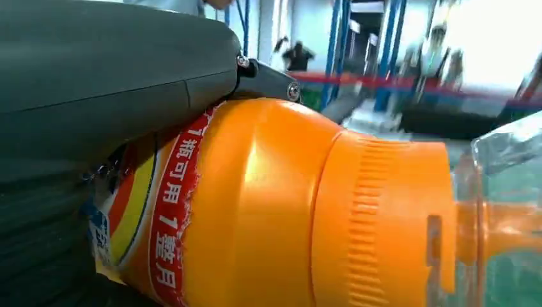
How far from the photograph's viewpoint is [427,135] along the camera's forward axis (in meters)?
0.75
